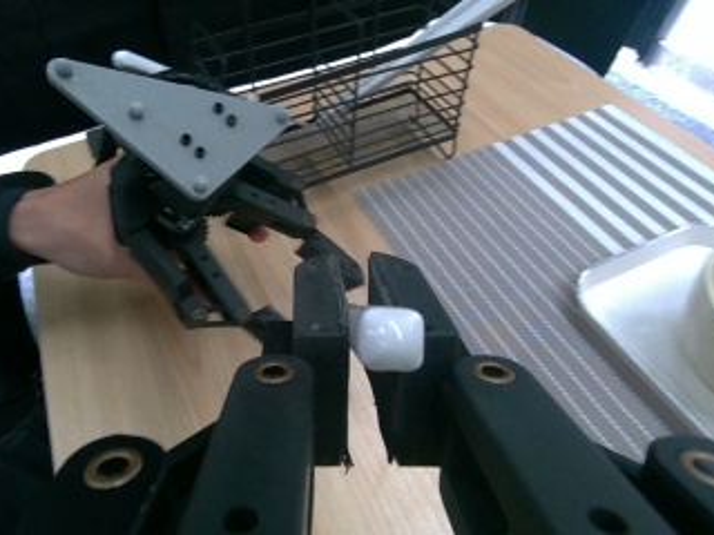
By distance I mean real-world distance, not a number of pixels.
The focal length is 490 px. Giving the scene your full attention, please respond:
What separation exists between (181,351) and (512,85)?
44.2cm

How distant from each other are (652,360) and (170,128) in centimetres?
32.5

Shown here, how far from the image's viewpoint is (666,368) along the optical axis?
331mm

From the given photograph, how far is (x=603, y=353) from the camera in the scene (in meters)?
0.339

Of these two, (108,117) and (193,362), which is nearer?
(108,117)

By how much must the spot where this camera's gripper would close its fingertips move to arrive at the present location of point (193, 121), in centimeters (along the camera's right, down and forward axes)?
(-6.7, -6.8, 8.6)

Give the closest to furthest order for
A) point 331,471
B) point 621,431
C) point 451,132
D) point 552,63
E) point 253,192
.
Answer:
point 253,192 → point 331,471 → point 621,431 → point 451,132 → point 552,63

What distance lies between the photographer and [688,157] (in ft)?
1.546

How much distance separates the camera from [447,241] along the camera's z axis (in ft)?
1.300

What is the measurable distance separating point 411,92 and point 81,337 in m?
0.368

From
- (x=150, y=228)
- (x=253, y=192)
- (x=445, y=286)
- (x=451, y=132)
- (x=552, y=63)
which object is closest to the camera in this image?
(x=150, y=228)

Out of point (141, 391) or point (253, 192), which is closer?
point (253, 192)

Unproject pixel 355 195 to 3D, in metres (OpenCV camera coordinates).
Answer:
(-0.002, -0.064, 0.429)

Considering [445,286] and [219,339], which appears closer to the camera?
[219,339]

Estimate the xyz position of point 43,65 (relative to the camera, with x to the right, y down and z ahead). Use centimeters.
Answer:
(-71.0, -45.9, 102.7)

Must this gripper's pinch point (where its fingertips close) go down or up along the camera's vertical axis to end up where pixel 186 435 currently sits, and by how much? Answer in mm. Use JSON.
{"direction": "down", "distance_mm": 98}

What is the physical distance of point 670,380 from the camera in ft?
1.069

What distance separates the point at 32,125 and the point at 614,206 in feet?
4.121

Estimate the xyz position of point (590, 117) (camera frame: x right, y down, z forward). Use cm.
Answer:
(23.1, -15.1, 50.8)

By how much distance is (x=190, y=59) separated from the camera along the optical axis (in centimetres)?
118.3

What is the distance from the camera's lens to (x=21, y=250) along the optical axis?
0.263 metres

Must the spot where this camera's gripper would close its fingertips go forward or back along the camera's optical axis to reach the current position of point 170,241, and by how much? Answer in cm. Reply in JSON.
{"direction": "forward", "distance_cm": 12.3}

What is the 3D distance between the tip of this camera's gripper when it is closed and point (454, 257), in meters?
0.285

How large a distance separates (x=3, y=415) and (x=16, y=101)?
0.920 meters

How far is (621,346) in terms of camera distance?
1.055 feet

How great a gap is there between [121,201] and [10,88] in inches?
43.91

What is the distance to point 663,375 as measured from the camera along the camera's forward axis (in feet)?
1.075
